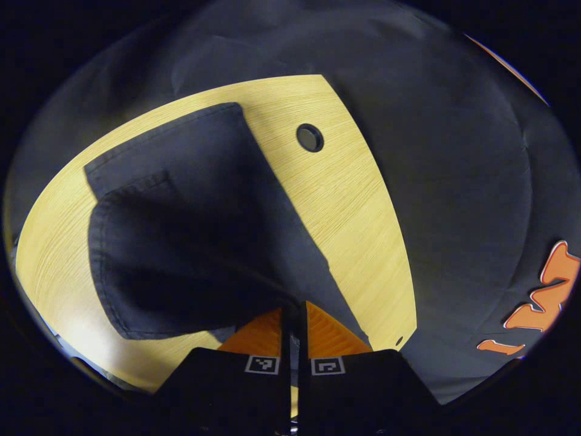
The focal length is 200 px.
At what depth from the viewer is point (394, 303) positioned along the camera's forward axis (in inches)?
19.30

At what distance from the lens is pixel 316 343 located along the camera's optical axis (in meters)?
0.073

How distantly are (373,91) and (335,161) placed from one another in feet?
0.660

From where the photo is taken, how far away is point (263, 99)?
10.52 inches

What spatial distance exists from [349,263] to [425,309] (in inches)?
20.91

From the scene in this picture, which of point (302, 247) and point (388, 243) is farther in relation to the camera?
point (388, 243)

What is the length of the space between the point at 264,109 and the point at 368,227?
338mm

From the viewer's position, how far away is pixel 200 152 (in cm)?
20.3

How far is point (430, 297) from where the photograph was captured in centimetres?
48.7

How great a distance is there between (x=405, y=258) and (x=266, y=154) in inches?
20.44

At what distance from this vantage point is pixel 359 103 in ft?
1.111

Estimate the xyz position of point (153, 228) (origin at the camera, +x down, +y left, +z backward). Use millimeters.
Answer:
(11, 138, -159)

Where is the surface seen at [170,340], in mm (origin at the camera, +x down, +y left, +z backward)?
(179, 157, -166)

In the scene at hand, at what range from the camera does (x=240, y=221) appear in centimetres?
22.8

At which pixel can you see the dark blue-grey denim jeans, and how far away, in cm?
(193, 230), 18.9 cm

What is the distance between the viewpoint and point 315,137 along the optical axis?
324 mm

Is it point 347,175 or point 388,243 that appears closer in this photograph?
point 347,175

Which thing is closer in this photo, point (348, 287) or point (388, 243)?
point (348, 287)
